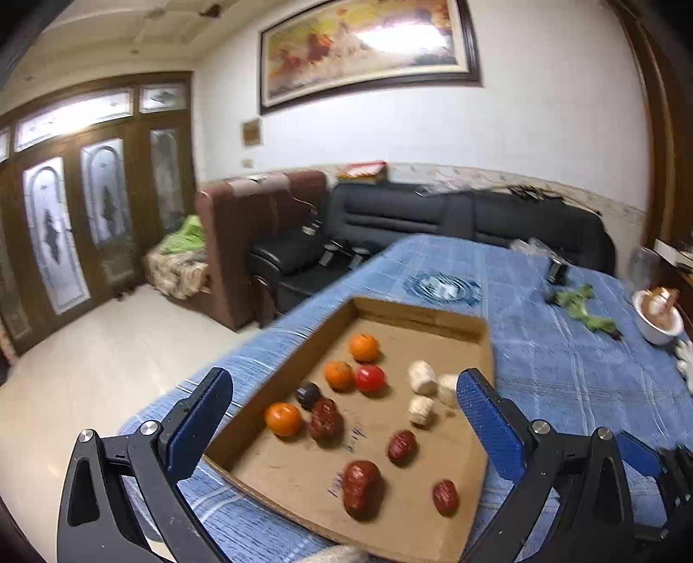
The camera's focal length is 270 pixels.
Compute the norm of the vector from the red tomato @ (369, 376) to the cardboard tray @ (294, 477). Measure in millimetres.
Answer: 127 mm
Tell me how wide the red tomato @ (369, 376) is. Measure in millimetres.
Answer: 31 mm
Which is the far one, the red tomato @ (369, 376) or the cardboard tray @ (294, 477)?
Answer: the red tomato
